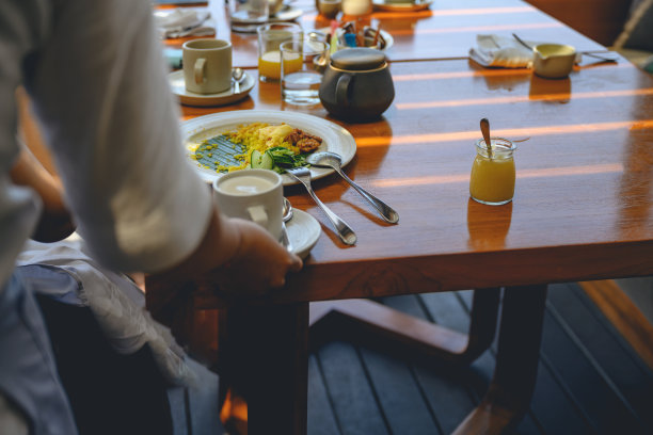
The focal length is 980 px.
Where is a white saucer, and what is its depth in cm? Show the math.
Location: (208, 97)
Edges: (171, 89), (249, 93)
Size in pixels = sqrt((249 - 171)^2 + (93 - 89)^2) = 78 px
Physical size: about 14.3 cm
Depth = focal length * physical size / size in pixels = 980 * 14.3 / 78 = 179.7 cm
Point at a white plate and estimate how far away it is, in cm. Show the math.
Location: (269, 116)
Edges: (181, 129), (354, 142)
Size in pixels = sqrt((354 - 181)^2 + (142 - 129)^2) = 173 px
Physical size: about 29.1 cm
Depth = focal length * physical size / size in pixels = 980 * 29.1 / 173 = 164.8 cm
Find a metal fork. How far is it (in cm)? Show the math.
Location: (327, 210)
Edges: (293, 168), (354, 243)
Size in pixels = sqrt((354 - 293)^2 + (243 - 168)^2) = 97 px
Physical size: about 13.4 cm
Depth = focal length * physical size / size in pixels = 980 * 13.4 / 97 = 135.4 cm
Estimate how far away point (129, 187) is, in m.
1.055
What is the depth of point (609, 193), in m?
1.442
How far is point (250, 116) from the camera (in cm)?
168.5
